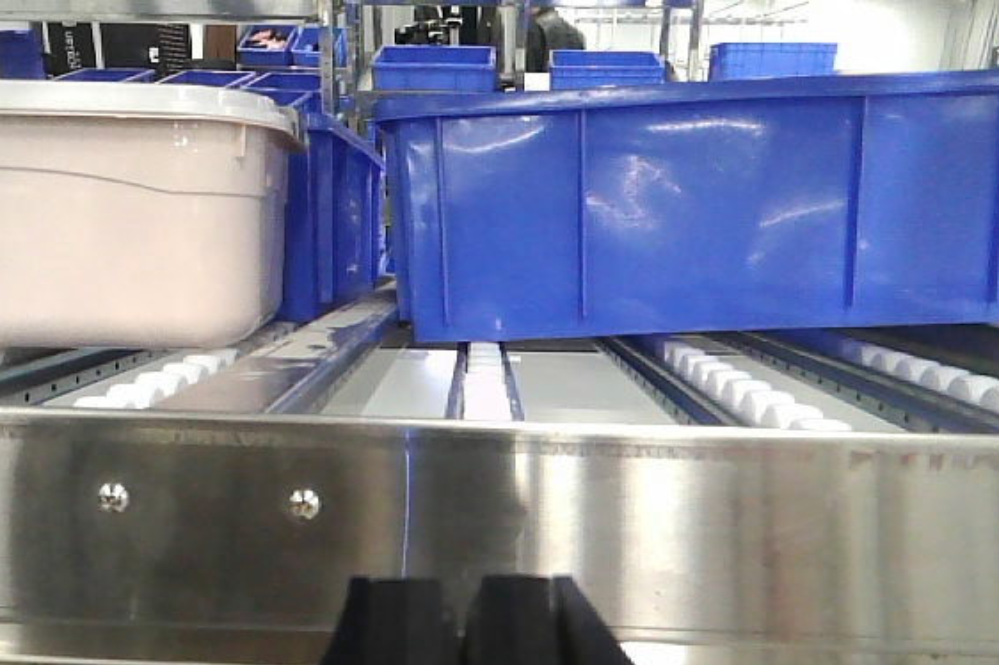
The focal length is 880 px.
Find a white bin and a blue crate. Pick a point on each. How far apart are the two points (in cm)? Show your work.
White bin: at (70, 214), depth ≈ 49.9 cm
Blue crate: at (703, 207), depth ≈ 61.6 cm
Difference in the image plane ≈ 39.0 cm
Depth difference = 61.6 − 49.9 = 11.7 cm
Straight-line distance = √(difference in the image plane² + depth difference²) = √(39.0² + 11.7²) = 40.7 cm
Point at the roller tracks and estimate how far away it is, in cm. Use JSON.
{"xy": [150, 381], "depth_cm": 47.5}
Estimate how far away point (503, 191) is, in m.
0.614
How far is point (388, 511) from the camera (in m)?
0.253
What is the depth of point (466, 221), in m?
0.625
